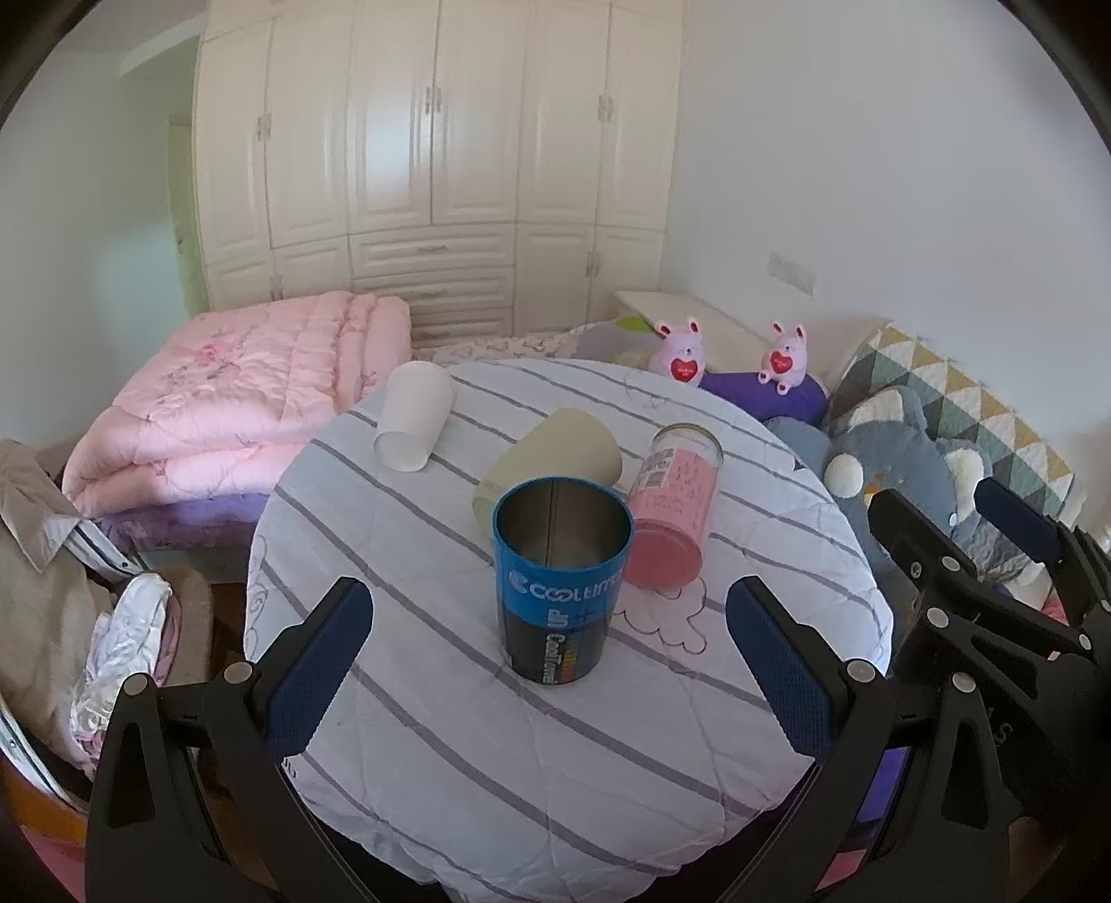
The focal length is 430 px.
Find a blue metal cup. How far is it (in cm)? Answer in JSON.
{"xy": [561, 531], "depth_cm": 23.2}
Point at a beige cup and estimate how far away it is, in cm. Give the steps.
Location: (573, 443)
Endpoints: (474, 493), (611, 436)
Size in pixels = √((611 − 474)² + (493 − 436)²) = 148 px
Actual size ≈ 11.3 cm
Distance = focal length × actual size / size in pixels = 430 × 11.3 / 148 = 32.8 cm
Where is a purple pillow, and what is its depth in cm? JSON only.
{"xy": [807, 403], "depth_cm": 88.9}
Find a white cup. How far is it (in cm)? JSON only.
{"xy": [418, 390], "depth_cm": 38.4}
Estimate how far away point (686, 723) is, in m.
0.21
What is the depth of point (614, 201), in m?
1.84
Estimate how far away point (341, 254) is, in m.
1.68
